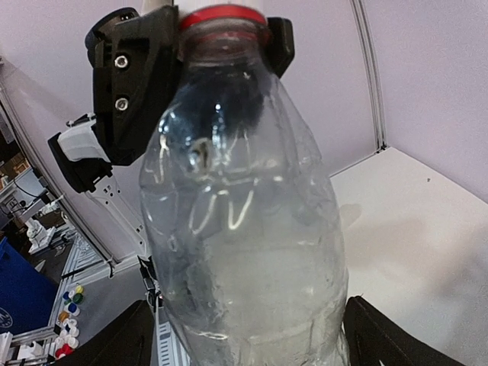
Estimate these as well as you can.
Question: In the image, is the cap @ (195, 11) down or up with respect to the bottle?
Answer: up

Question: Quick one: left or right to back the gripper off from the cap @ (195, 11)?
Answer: right

